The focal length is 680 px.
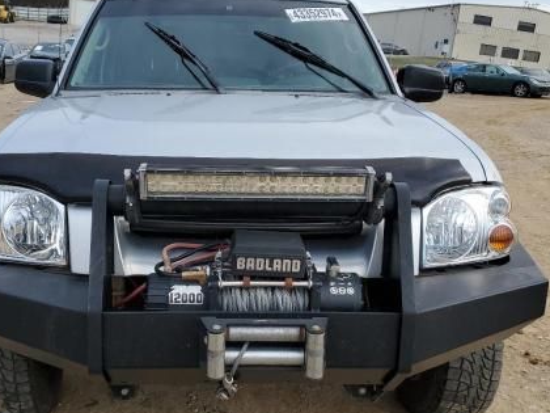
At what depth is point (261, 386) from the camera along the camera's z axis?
10.6ft

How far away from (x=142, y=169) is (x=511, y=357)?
262 centimetres

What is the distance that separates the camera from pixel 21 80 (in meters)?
3.59

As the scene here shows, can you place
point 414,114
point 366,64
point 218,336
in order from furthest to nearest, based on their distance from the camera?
point 366,64 → point 414,114 → point 218,336

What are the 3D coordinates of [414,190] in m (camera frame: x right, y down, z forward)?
(0.45, -0.05, 2.23)

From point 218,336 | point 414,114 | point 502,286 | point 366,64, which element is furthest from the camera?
point 366,64

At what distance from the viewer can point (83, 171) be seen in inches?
84.0

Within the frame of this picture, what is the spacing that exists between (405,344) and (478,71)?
30533 mm

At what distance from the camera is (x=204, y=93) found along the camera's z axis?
313 cm

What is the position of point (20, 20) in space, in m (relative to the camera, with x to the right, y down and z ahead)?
(-27.55, -20.13, 71.93)

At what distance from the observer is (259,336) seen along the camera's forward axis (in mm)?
2003

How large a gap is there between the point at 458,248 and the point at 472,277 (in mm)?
105

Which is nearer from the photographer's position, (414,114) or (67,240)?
(67,240)

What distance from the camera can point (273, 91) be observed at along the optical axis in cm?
326

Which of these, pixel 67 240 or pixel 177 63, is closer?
pixel 67 240

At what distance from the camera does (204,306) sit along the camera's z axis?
80.8 inches

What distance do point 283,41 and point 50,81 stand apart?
49.7 inches

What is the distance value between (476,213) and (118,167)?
1.21 meters

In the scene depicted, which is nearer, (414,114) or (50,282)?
(50,282)

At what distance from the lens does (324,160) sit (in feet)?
7.21

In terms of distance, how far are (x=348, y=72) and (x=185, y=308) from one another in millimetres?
1856

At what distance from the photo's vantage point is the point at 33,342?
2.08m

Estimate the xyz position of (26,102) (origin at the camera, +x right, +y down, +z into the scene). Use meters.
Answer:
(-6.22, -2.60, 16.69)
